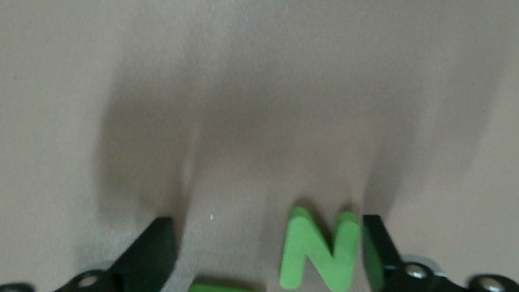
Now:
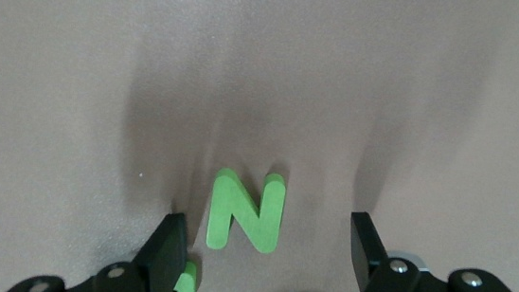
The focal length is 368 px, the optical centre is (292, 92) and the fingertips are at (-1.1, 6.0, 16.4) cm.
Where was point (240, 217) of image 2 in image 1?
[314, 257]
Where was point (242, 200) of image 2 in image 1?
[318, 242]
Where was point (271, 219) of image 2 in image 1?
[345, 259]
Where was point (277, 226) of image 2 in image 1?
[352, 267]
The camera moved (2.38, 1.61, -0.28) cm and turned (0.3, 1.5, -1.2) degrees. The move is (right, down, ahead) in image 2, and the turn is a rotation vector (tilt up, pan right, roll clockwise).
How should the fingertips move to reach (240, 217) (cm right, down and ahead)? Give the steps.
Match in image 1: (314, 257)
Lens distortion: small
With the camera's turn undone = (314, 257) rotated by (-0.3, -1.5, 1.2) degrees = (301, 259)
Disparity in x = 301 − 240 = 61 px
Pixels from centre = 301 − 292 = 9 px
Depth = (focal length × move right − pixels from centre × move ahead) / disparity = (368 × 2.38 − 9 × (-0.28)) / 61 = (875.84 − (-2.52)) / 61 = 878.36 / 61 = 14.4 cm
Right of the camera = (x − centre x) × depth / focal length = (240 − 292) × 14.4 / 368 = -2.0 cm
Down from the camera = (y − centre y) × depth / focal length = (217 − 92) × 14.4 / 368 = 4.9 cm
From the fingertips = (right, down, depth) − fingertips = (-2.0, 4.9, 14.4) − (-1.1, 6.0, 16.4) = (-0.9, -1.1, -2.0) cm
If I closed now, would that point be between the fingertips? maybe
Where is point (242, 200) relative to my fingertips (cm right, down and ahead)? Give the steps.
Match in image 1: (318, 242)
Lens distortion: small
With the camera's turn undone = (318, 242) rotated by (-0.3, -1.5, 1.2) degrees = (305, 244)
Disparity in x = 305 − 242 = 63 px
Pixels from centre = 305 − 292 = 13 px
Depth = (focal length × move right − pixels from centre × move ahead) / disparity = (368 × 2.38 − 13 × (-0.28)) / 63 = (875.84 − (-3.64)) / 63 = 879.48 / 63 = 14.0 cm
Right of the camera = (x − centre x) × depth / focal length = (242 − 292) × 14.0 / 368 = -1.9 cm
Down from the camera = (y − centre y) × depth / focal length = (200 − 92) × 14.0 / 368 = 4.1 cm
From the fingertips = (right, down, depth) − fingertips = (-1.9, 4.1, 14.0) − (-1.1, 6.0, 16.4) = (-0.8, -1.9, -2.4) cm
If I closed now, would that point be between the fingertips? no
